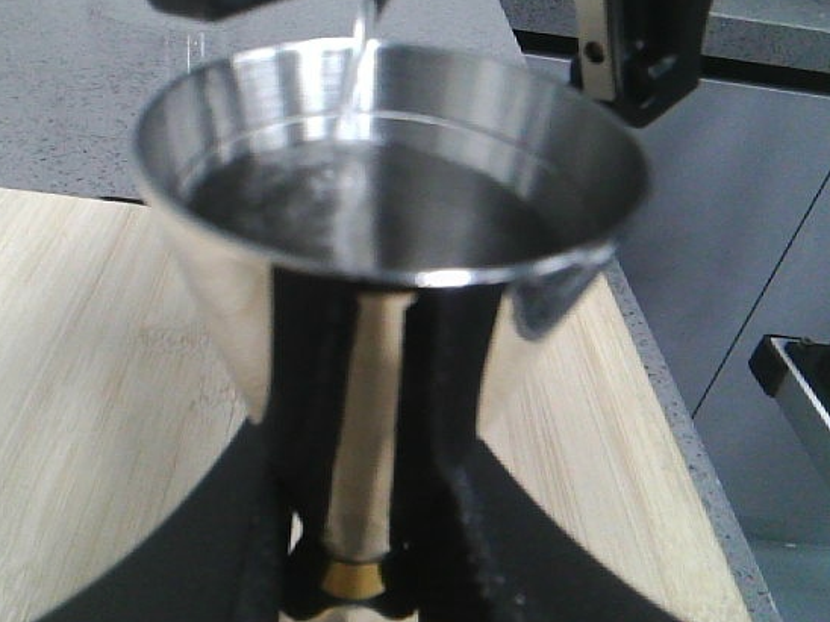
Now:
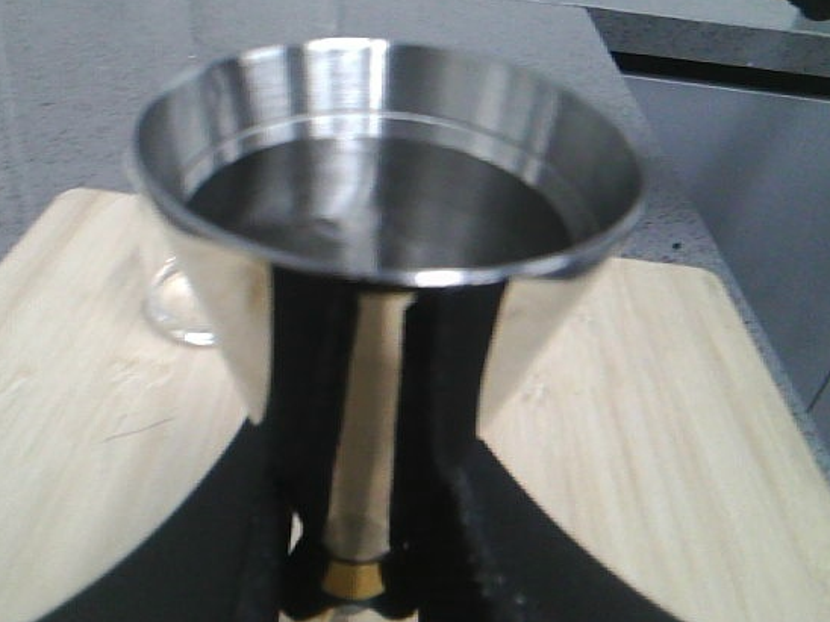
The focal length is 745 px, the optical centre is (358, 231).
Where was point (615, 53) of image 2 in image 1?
[518, 32]
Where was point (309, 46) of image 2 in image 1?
moved
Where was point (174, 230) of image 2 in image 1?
moved
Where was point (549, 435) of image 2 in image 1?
hidden
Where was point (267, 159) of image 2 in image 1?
moved
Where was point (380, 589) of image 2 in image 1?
moved
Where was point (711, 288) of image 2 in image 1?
hidden
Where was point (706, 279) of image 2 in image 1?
hidden
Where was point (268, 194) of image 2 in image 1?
moved
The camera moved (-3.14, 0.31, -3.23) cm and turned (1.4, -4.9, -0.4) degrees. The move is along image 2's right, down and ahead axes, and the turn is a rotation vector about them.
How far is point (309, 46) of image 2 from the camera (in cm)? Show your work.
Same point in image 1: it moved, so can't triangulate
Estimated depth ~ 9.6 cm
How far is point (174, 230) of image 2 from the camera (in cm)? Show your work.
Same point in image 1: it moved, so can't triangulate
Estimated depth ~ 6.5 cm
